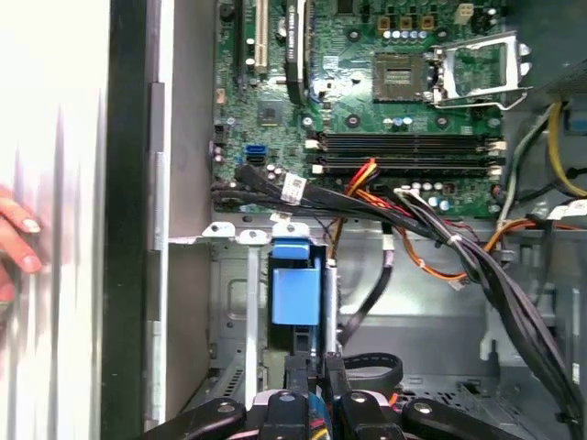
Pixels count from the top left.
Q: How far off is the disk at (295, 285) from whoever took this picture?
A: roughly 0.171 meters
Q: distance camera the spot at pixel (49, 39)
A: roughly 0.344 meters
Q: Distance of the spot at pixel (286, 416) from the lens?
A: roughly 0.100 meters
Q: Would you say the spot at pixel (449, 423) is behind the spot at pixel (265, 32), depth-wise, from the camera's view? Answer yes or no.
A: no
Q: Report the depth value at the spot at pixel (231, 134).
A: roughly 0.315 meters
